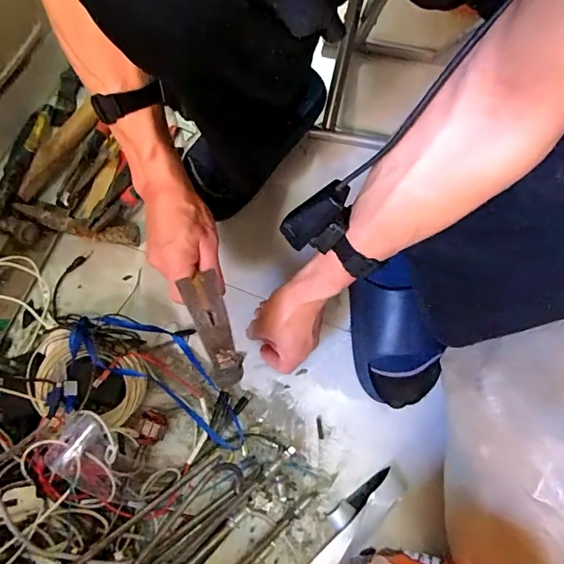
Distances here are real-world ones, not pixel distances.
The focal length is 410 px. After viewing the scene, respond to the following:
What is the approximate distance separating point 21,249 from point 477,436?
60.5 centimetres

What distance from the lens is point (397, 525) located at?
48.0 cm

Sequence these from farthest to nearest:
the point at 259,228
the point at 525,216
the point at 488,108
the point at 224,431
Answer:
the point at 259,228 > the point at 224,431 > the point at 525,216 > the point at 488,108

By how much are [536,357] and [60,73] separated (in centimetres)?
77.3

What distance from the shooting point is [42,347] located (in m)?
0.477

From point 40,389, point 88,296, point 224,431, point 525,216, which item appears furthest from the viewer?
point 88,296

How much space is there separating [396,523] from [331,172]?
49.2cm

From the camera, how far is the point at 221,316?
0.369 metres

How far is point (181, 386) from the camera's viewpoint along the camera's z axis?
51.7cm

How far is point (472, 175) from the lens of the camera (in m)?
0.291

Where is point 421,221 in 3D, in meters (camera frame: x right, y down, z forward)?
(0.107, -0.046, 0.328)

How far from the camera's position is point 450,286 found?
0.408m

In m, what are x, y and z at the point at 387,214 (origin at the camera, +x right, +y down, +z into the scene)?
(0.083, -0.052, 0.335)

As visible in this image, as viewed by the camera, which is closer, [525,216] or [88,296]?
[525,216]

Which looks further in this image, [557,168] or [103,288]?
[103,288]

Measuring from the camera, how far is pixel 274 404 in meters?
0.521

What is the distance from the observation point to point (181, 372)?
0.524 m

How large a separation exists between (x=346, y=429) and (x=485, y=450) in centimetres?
16.9

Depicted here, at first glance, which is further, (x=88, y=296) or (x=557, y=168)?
(x=88, y=296)

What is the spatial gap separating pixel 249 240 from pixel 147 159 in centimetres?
23.3

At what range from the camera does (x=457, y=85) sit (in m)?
0.275

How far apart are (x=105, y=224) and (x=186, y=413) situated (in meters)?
0.278

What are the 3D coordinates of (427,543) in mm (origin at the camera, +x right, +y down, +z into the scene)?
(173, 314, 484)
